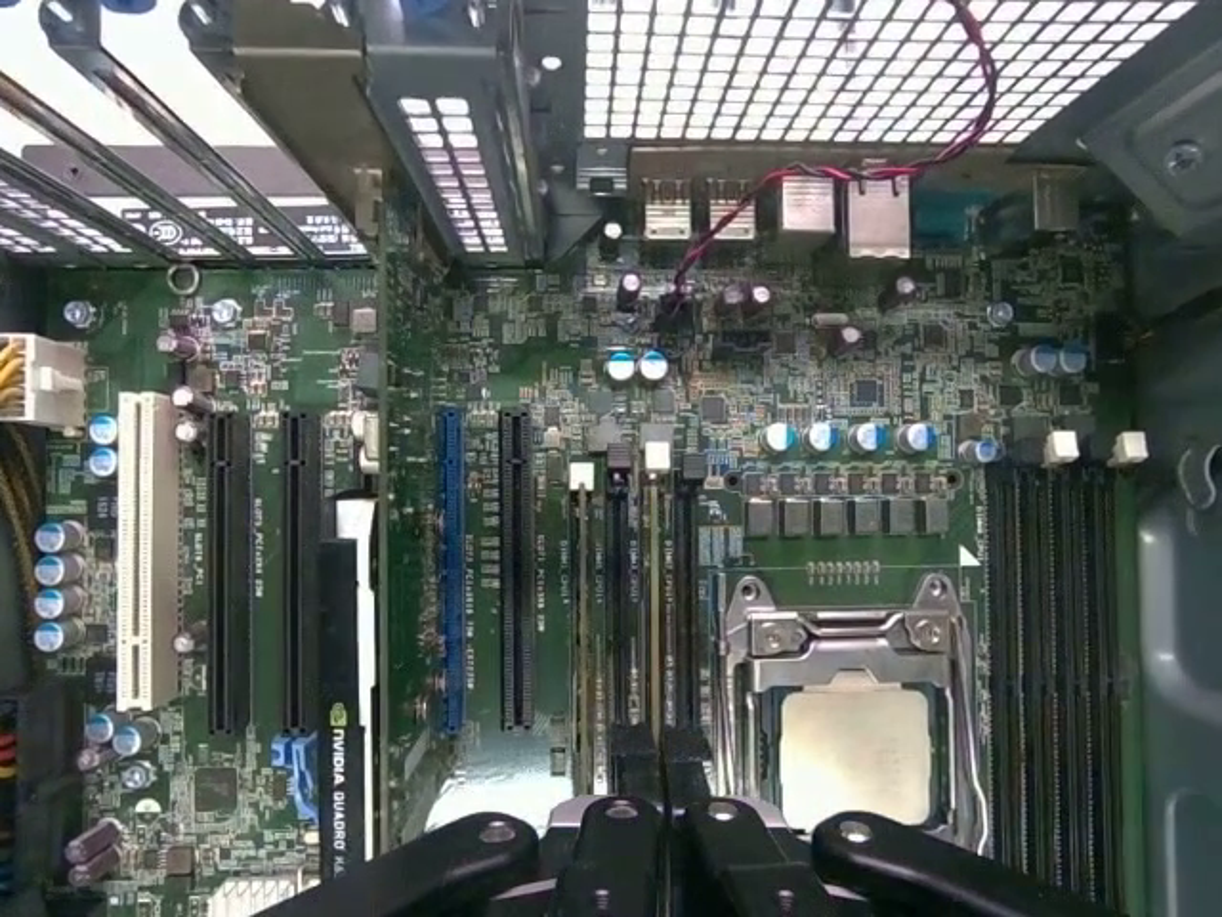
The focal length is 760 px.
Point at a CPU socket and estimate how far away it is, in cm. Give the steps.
Pixel: (860, 747)
Edges: (714, 714), (974, 711)
Span in pixels = √((974 - 714)² + (714 - 711)²) = 260 px
True span ≈ 7.6 cm
Depth = focal length × true span / span in pixels = 760 × 7.6 / 260 = 22.2 cm
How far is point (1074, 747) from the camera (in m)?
0.22
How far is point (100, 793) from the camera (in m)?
0.21
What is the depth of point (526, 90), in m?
0.14
